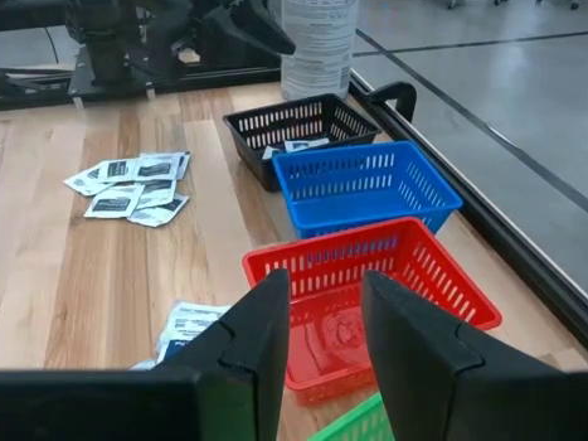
Query: Which half of a non-mirrored copy of this photo contains the white packet at <115, 202>, left or right?
Result: left
Query: If the image were rotated by four quarter turns, would the red basket at <394, 247> sit on the right or left?
Result: right
